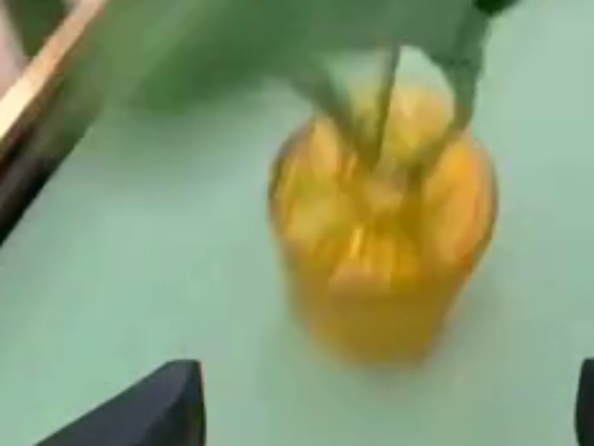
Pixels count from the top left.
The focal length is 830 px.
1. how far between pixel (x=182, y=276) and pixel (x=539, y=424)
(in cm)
14.4
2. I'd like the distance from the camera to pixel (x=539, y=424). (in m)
0.288
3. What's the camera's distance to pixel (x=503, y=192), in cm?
34.1
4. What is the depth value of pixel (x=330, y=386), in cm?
29.7
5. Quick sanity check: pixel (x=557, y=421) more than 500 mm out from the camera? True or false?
False.
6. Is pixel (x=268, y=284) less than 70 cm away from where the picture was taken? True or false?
True.
